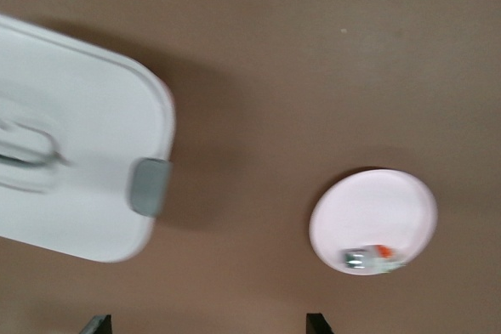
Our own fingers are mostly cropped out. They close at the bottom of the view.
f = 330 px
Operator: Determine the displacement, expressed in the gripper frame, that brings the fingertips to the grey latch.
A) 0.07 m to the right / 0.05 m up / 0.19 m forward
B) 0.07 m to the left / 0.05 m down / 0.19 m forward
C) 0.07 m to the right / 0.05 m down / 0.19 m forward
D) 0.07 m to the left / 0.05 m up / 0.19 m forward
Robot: D) 0.07 m to the left / 0.05 m up / 0.19 m forward
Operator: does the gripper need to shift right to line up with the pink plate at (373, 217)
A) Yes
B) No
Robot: A) Yes
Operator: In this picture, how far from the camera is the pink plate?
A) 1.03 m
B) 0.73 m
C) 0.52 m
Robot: C) 0.52 m
